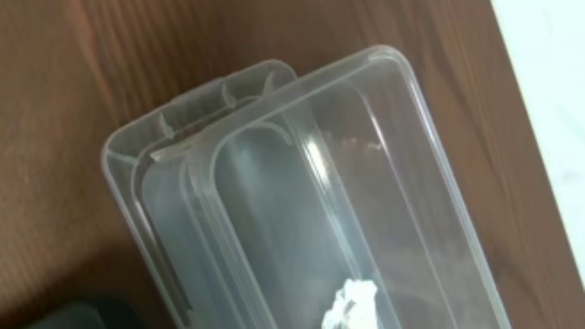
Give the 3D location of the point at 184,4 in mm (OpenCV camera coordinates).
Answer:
(-65, -96, 343)

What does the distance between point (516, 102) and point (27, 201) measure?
41.4 centimetres

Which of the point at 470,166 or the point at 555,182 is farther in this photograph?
the point at 555,182

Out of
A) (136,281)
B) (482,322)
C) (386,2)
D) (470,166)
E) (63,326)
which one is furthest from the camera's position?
(470,166)

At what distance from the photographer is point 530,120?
53.6cm

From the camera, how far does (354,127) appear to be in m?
0.337

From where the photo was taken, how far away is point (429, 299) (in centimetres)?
36.3

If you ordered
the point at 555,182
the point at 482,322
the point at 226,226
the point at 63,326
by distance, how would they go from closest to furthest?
the point at 226,226, the point at 63,326, the point at 482,322, the point at 555,182

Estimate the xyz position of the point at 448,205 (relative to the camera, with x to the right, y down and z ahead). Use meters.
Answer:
(0.081, 0.022, 0.317)

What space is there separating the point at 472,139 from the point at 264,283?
22.8 centimetres

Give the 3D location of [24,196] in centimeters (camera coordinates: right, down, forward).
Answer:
(-13.7, 1.6, 27.9)

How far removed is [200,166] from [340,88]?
83 mm

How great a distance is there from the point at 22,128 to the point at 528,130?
42.4cm

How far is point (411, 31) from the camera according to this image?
45.7 centimetres

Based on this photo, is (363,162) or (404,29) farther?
(404,29)

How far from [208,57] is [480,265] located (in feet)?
0.637

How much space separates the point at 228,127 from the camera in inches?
9.29

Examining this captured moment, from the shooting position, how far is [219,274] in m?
0.257

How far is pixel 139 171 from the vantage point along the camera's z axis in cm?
31.6

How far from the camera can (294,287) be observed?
367 mm

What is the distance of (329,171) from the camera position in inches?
15.39

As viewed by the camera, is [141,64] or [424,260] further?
[424,260]

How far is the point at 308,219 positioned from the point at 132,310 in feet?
0.425
